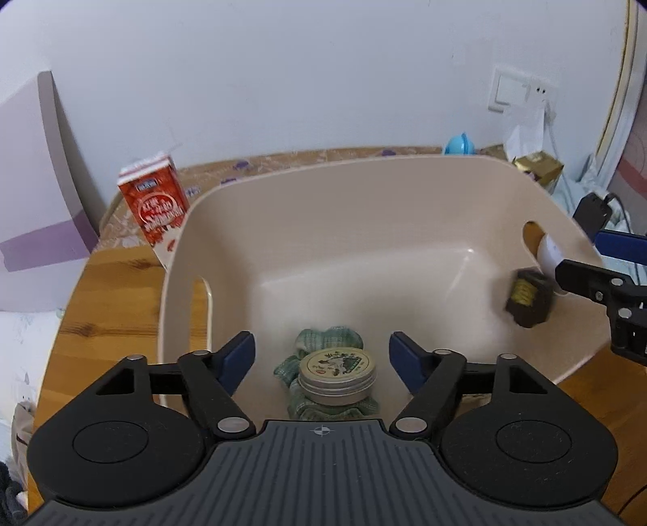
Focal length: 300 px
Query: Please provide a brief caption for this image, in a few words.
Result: Robot gripper reaching into beige bin
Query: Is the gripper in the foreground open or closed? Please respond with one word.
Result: Open
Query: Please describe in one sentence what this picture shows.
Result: A black gripper with blue fingertips is positioned at a beige plastic bin on a wooden surface, with a round tin resting on a green checked cloth and a small dark box inside the bin.
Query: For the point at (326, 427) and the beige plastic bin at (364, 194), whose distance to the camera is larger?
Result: beige plastic bin at (364, 194)
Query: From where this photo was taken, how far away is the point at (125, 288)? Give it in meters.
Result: 0.307
